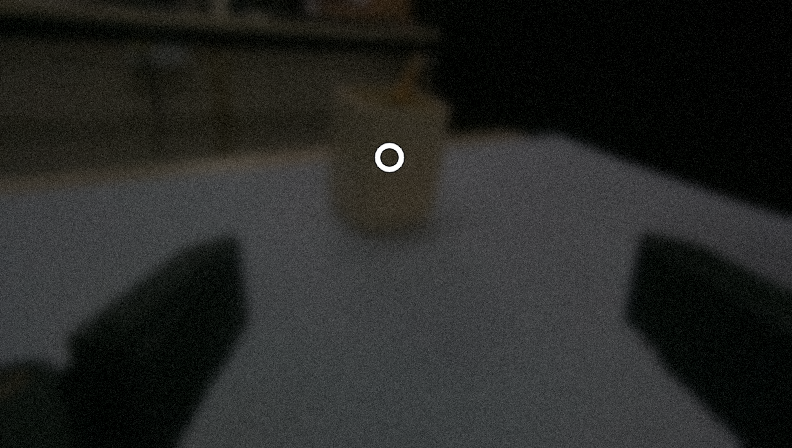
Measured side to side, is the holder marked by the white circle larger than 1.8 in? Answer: Yes.
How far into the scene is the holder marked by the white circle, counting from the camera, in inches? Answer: 12.3 in.
